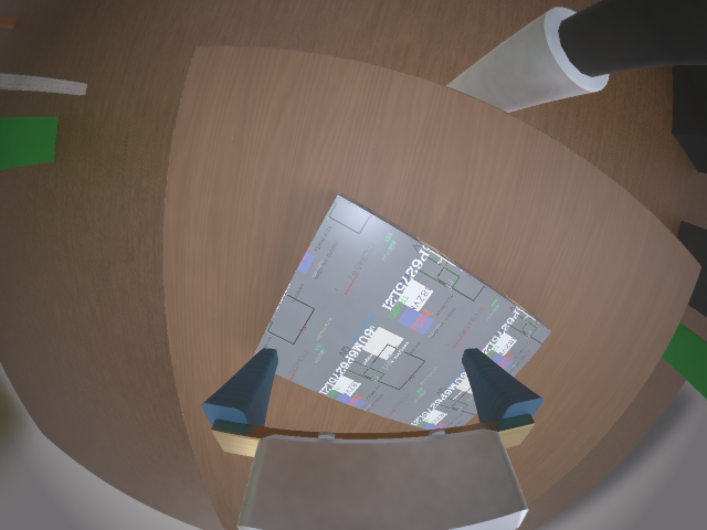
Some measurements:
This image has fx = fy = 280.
Operator question: how far should I jog the arm left/right and up/down to center on the spot at (207, 243)? In centimeters, please. A rough figure will do. 14 cm to the left, then 2 cm up.
Test item: indicate whether the book at (392, 322) is located left or right of the gripper. Right.
Right or left: which way to slide the gripper toward the spot at (423, 338)? Right.
how much do we translate the arm in the plane at right angles to the fingers to target the spot at (224, 260)
In centimeters, please. A rough figure will do. 12 cm to the left, then 0 cm up.
I'd like the distance from the camera to the book at (392, 322). In centimeters, please. A rough figure will do. 22 cm.
How far forward along the tool axis does the spot at (207, 243) sit relative to the gripper's fingertips? In centimeters, please. A rough figure will do. 12 cm.
